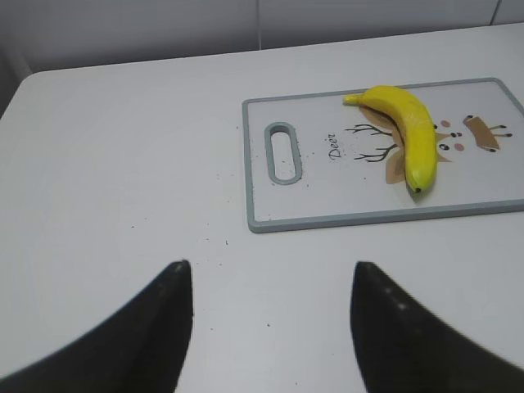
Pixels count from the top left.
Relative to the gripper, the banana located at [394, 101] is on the right.
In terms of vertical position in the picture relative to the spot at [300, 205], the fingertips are further down.
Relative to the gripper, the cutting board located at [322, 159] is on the right.
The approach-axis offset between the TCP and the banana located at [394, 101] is 404 mm.
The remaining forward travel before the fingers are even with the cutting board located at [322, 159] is 362 mm.
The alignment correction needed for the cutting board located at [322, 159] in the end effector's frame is 68 mm right and 71 mm down.
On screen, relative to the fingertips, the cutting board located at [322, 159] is higher.
